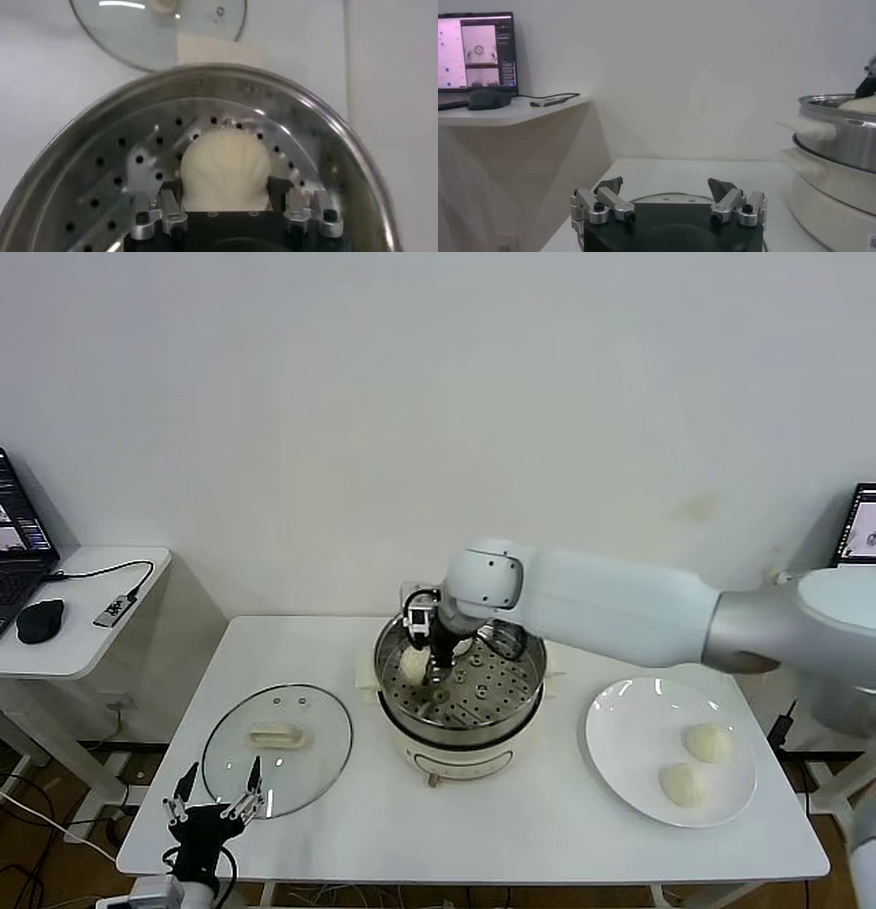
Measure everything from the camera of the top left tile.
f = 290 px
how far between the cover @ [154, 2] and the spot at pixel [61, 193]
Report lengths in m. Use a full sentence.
The cover @ [154, 2] and the spot at pixel [61, 193] sit about 0.290 m from each other.
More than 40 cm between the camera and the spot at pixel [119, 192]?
no
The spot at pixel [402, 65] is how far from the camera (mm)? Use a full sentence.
The spot at pixel [402, 65] has a depth from the camera of 451 mm.
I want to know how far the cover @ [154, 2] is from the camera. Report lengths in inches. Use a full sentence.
The cover @ [154, 2] has a depth from the camera of 15.7 in.
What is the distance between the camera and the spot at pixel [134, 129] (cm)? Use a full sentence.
From the viewpoint of this photo, the spot at pixel [134, 129] is 25.6 cm away.
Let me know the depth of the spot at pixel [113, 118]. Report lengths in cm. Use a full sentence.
The z-distance from the camera to the spot at pixel [113, 118] is 23.2 cm.
